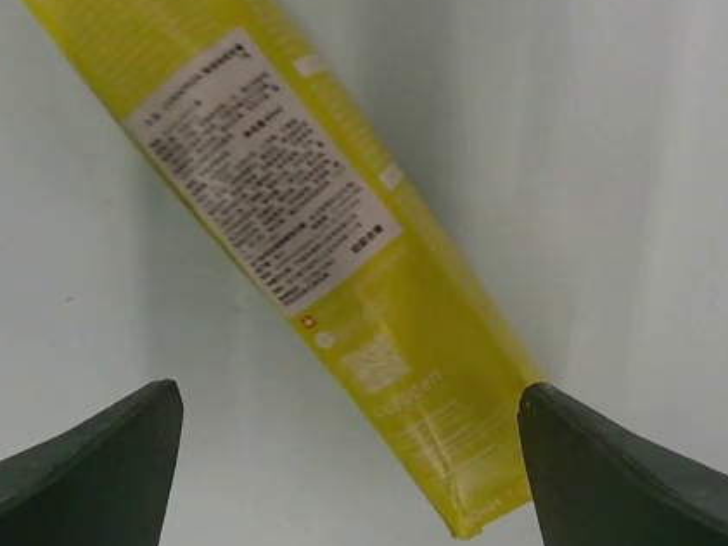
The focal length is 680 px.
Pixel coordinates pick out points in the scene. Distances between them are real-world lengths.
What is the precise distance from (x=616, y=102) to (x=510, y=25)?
34mm

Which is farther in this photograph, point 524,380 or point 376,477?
point 376,477

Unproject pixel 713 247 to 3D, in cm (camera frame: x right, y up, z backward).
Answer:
(9.5, 0.7, -18.5)

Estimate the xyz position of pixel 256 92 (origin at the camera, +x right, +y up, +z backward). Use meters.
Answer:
(-0.022, 0.037, -0.140)

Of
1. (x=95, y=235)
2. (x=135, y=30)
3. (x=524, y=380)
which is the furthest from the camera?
(x=95, y=235)

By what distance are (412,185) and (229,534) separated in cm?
11.8

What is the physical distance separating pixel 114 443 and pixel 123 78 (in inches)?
2.91

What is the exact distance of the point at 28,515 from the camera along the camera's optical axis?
8.0 centimetres

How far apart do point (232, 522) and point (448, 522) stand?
7.2cm

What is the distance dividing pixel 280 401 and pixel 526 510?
8.0 centimetres

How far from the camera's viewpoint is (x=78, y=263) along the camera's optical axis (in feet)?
0.600

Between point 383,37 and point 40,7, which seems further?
point 383,37

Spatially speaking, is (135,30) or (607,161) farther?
(607,161)

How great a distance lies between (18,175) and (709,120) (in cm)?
18.2

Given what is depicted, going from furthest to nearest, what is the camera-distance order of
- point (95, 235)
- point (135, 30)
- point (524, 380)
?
point (95, 235)
point (524, 380)
point (135, 30)

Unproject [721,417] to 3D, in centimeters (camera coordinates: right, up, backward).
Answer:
(10.4, -4.2, -19.4)

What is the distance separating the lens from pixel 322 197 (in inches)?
5.65

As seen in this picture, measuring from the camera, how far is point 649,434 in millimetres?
194

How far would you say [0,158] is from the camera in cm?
17.8

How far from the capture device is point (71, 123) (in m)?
0.176

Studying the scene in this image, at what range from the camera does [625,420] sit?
19.3cm

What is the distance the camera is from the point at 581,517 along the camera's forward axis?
108mm

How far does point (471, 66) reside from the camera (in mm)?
176
